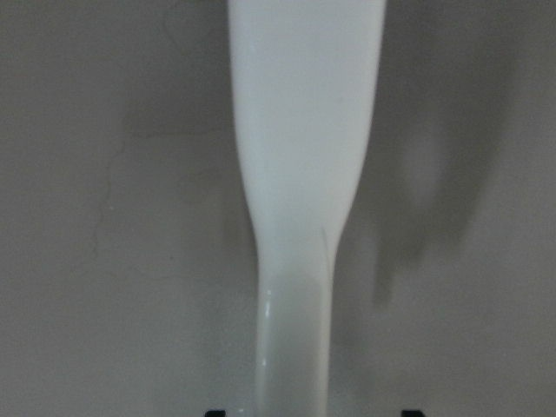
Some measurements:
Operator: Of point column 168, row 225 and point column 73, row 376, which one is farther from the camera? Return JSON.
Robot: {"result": "point column 73, row 376"}
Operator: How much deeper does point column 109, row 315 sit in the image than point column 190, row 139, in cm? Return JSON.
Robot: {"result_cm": 4.0}
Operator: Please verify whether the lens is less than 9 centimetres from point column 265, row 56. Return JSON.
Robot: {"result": false}
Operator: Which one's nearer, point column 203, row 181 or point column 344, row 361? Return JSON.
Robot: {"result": "point column 203, row 181"}
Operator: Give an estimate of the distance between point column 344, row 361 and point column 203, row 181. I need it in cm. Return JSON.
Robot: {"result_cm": 12.1}
